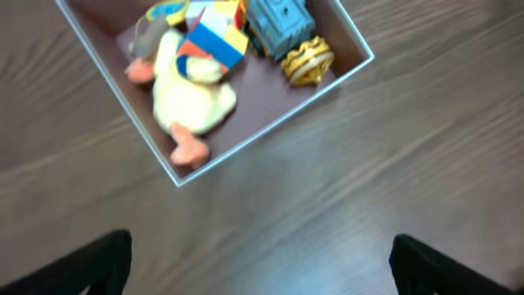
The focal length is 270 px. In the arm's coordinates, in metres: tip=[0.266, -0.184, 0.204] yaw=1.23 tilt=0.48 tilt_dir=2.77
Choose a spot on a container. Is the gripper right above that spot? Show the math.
Container: at (102, 20)
Where the gripper would land: (260, 181)
Gap right in the image ≈ -0.163 m
Gap up in the image ≈ 0.166 m
Image right, in the arm's axes = (cos(yaw), sin(yaw)) = (cos(1.23), sin(1.23)) = (0.334, 0.942)
Image up, in the arm's axes = (-sin(yaw), cos(yaw)) = (-0.942, 0.334)
Move = gap right × image right + gap up × image up = -0.163 × (0.334, 0.942) + 0.166 × (-0.942, 0.334) = (-0.211, -0.098) m
New position = tip + move = (0.266, -0.184) + (-0.211, -0.098) = (0.055, -0.282) m
Length of the move = √((-0.211)² + (-0.098)²) = 0.233 m
Lined up (within 0.02 m)? 0.233 ≥ 0.02, so no
